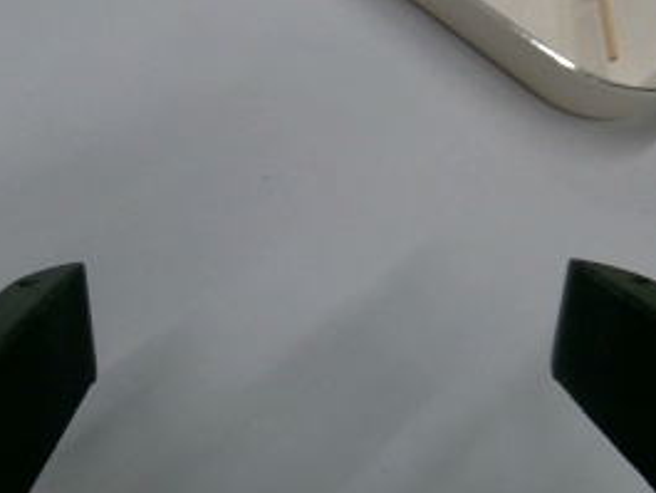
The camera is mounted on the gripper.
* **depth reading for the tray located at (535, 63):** 16.8 cm
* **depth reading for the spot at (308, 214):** 14.3 cm
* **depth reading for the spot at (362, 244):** 14.2 cm
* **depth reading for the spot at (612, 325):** 8.6 cm
